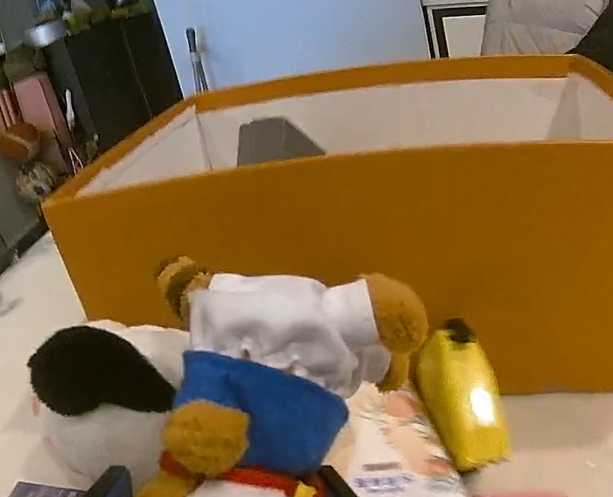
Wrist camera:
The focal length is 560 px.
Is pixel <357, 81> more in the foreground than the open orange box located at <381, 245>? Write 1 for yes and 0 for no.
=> 0
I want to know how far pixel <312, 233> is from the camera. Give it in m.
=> Depth: 0.224m.
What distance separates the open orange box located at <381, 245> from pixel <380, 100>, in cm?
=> My estimate is 21.4cm.
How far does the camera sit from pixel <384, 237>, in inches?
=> About 8.7in.
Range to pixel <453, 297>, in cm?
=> Somewhere near 22.9cm.
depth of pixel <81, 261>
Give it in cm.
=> The camera is 24.3cm from pixel <81, 261>.
